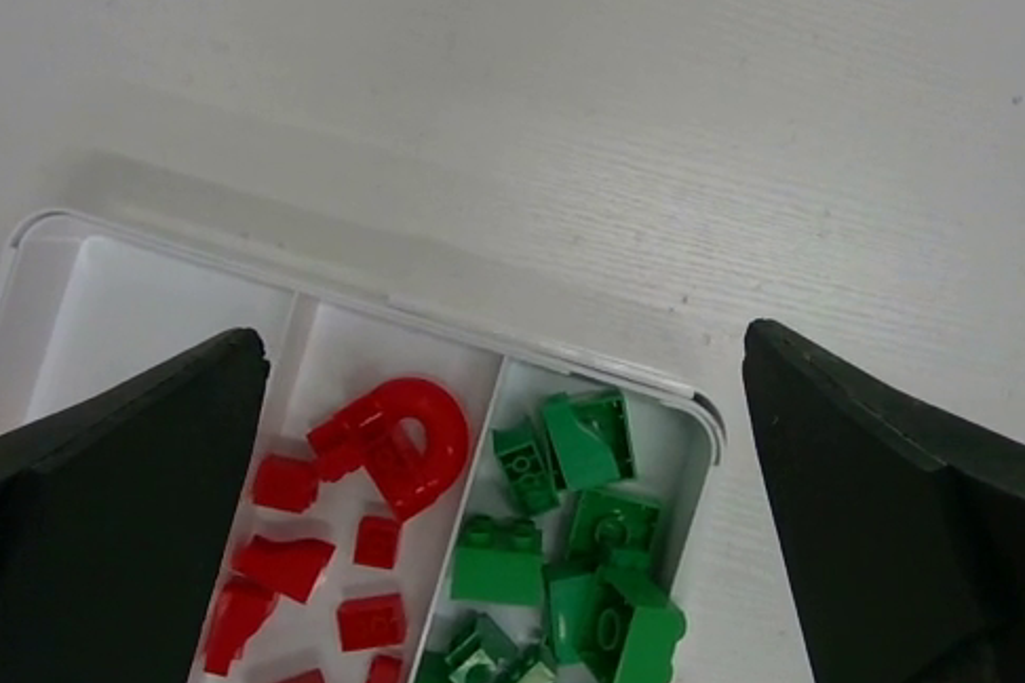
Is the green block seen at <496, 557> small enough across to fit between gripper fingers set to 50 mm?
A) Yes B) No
A) Yes

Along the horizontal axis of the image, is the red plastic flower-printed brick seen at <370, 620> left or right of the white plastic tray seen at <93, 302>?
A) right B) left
A) right

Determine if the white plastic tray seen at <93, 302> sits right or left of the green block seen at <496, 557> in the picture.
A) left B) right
A) left

